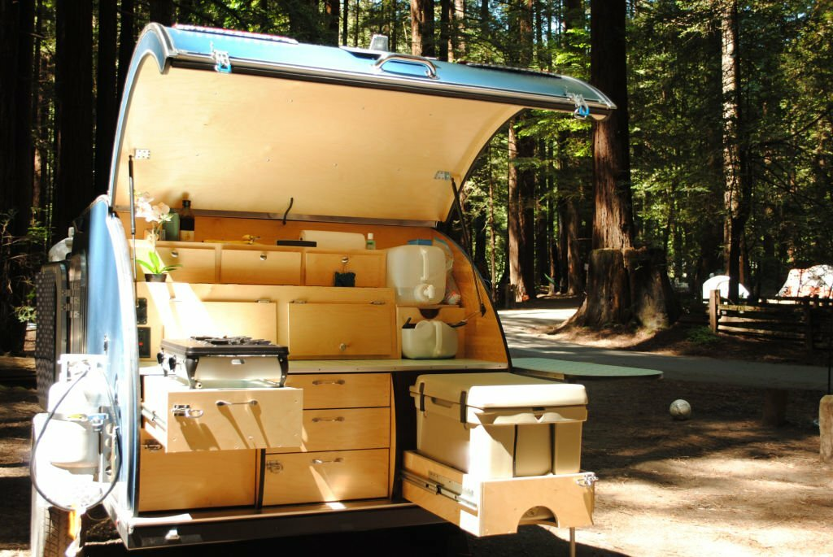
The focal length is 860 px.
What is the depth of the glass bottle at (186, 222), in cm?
523.0
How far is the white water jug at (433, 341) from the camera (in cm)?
516.8
